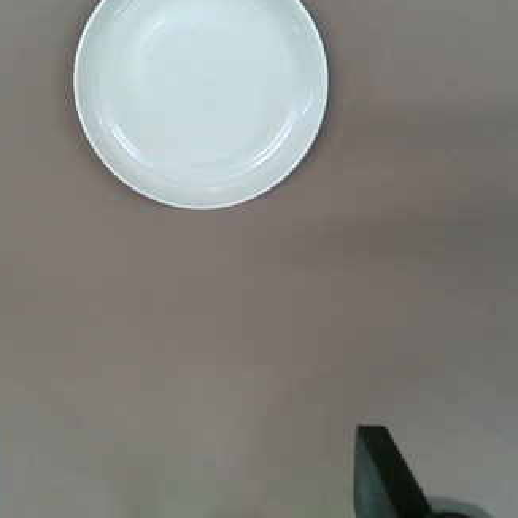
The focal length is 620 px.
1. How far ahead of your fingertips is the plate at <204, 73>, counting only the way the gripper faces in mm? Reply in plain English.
The plate at <204, 73> is 351 millimetres ahead.
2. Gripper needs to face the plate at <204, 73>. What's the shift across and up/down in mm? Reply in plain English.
I'd say 1 millimetre to the right and 134 millimetres up.
